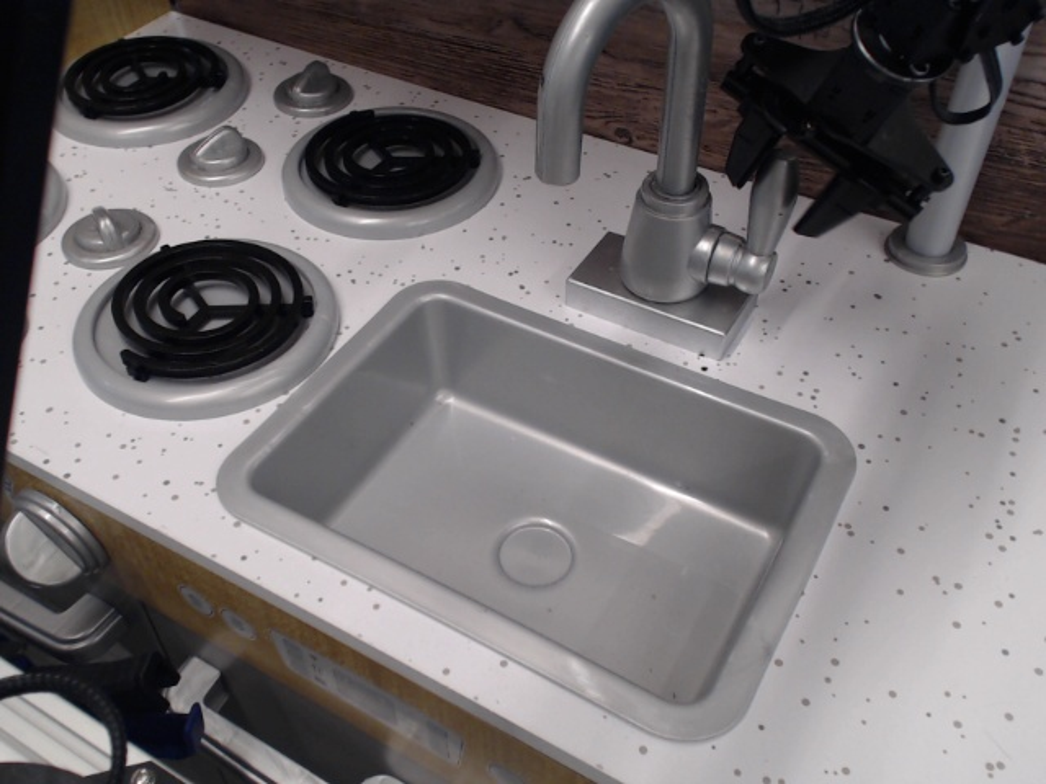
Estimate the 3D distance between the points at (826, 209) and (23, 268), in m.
0.371
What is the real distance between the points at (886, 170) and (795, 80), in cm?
5.4
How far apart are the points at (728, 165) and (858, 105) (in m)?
0.077
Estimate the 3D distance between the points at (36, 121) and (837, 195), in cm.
36.5
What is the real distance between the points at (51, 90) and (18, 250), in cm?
2.3
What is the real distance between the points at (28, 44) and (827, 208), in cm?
37.5
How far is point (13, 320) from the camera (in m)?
0.142
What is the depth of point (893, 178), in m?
0.425
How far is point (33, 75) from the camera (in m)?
0.125
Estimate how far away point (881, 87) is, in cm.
37.8
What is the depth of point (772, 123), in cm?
42.2
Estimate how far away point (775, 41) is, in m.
0.414
